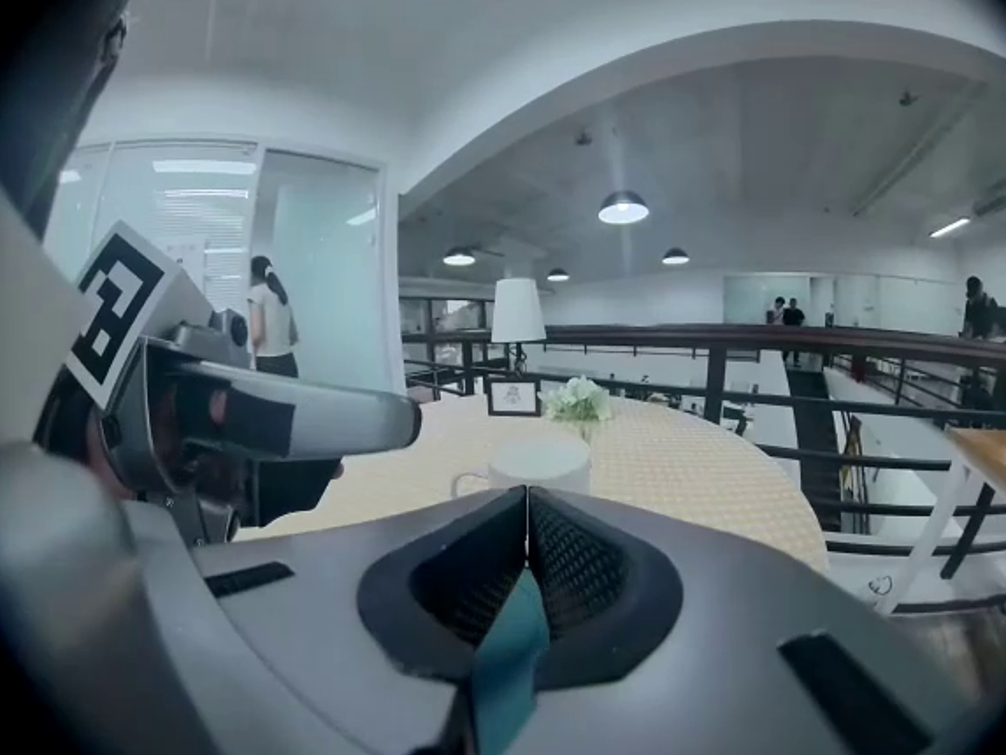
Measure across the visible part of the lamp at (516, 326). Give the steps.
Physical size ≈ 13.4 cm
Edge pixels: (494, 326), (543, 326)
Size in pixels = 543 - 494 = 49 px
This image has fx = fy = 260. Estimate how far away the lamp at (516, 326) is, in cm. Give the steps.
Distance from the camera = focal length * physical size / size in pixels = 260 * 13.4 / 49 = 71.1 cm
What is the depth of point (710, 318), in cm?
442.5
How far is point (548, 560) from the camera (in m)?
0.087
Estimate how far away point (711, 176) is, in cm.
277.1
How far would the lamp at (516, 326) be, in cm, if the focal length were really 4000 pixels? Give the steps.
Distance from the camera = focal length * physical size / size in pixels = 4000 * 13.4 / 49 = 1093.9 cm
